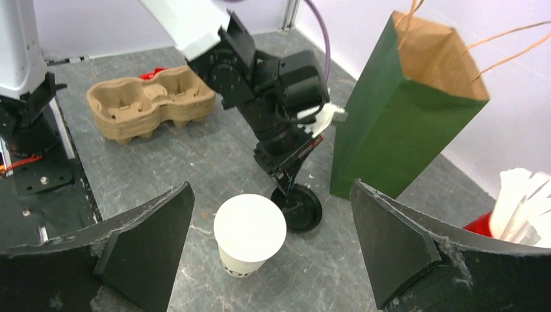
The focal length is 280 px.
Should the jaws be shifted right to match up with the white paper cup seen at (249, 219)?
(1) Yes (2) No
2
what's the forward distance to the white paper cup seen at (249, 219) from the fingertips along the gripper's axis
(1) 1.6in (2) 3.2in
2
